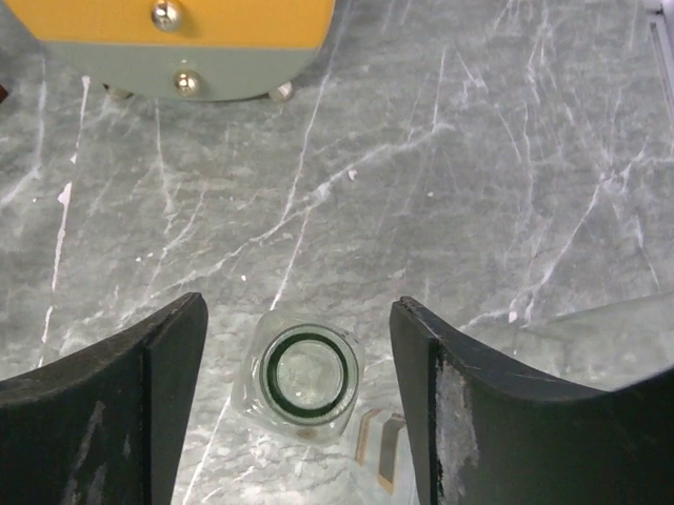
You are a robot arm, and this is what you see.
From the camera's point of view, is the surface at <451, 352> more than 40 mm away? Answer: yes
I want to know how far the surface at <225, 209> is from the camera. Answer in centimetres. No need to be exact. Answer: Depth: 41 cm.
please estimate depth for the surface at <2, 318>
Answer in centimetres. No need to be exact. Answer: The surface at <2, 318> sits about 36 cm away.
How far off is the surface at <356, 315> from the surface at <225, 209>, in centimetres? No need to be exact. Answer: Best guess: 15 cm.
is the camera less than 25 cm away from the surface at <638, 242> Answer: no
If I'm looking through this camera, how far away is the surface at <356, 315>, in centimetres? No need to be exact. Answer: About 40 cm from the camera.
